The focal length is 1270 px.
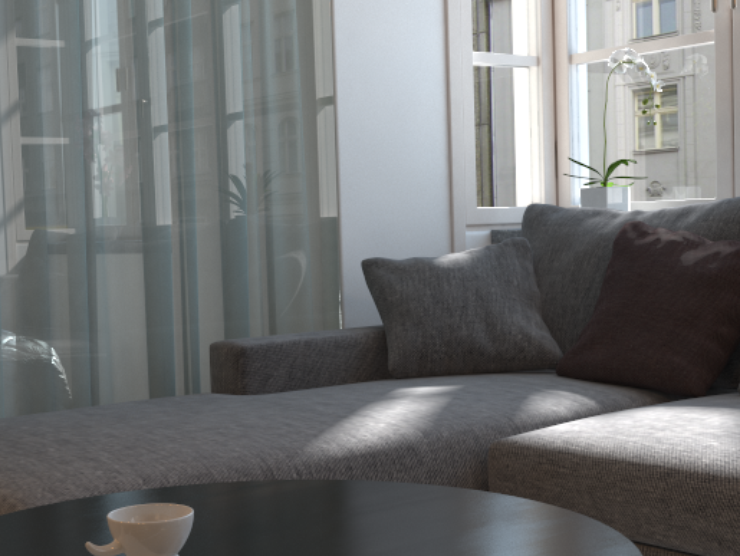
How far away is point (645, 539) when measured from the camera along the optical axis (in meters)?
2.26

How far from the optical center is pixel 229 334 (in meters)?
3.55

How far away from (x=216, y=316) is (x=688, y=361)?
1299 mm

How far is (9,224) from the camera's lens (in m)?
3.12

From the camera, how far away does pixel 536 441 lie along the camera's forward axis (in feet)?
8.14

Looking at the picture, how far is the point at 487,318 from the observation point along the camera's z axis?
11.0 ft

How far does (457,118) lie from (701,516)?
2.15 metres

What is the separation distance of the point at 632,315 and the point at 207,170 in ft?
3.99

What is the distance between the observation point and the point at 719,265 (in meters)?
3.00

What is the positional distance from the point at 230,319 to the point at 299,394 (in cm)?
59

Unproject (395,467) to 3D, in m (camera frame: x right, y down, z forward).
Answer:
(0.05, 0.36, 2.43)

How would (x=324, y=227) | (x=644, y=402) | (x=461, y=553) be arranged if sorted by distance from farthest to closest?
(x=324, y=227) > (x=644, y=402) > (x=461, y=553)

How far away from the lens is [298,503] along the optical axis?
1.67m

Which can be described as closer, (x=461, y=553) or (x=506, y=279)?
(x=461, y=553)

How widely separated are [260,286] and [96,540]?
2.15 m

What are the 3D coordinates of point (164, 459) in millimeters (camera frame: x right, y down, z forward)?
(-366, 323, 2238)

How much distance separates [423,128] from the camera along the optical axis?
4.00 m

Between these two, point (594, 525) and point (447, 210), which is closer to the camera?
point (594, 525)

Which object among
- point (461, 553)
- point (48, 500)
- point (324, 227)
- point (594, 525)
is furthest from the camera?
point (324, 227)

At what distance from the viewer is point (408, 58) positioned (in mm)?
3964

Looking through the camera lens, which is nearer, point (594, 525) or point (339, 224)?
point (594, 525)

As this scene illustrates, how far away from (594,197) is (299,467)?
6.38 ft

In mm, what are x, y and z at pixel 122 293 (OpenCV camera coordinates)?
(-655, 42, 3331)
